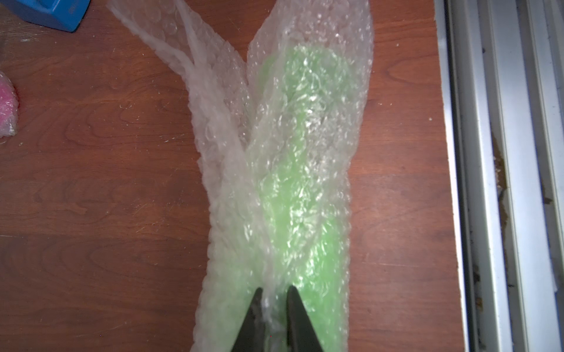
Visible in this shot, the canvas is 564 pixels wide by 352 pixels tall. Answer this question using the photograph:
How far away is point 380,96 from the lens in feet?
0.594

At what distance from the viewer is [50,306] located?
0.658ft

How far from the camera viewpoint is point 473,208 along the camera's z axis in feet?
0.536

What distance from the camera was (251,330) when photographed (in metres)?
0.068

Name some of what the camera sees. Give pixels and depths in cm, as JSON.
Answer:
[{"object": "metal rail", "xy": [503, 182], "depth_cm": 15.9}]

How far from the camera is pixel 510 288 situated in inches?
5.91

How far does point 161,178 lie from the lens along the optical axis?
7.89 inches

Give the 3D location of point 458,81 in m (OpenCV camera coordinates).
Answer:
(0.164, -0.084, 0.180)

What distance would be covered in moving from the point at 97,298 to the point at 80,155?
144 millimetres

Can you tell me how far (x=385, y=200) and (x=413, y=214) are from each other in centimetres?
2.4

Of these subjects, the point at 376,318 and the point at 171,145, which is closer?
the point at 376,318

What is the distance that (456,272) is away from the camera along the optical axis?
15.5 cm

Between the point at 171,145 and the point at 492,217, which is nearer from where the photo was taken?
the point at 492,217

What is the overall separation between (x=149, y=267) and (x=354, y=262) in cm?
18.9

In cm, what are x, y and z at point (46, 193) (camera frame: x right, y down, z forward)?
(-25.9, 1.3, 22.1)

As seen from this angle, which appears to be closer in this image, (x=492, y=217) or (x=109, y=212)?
(x=492, y=217)

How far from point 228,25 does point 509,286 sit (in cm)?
33.3

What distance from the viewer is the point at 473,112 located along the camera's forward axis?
17.0 cm
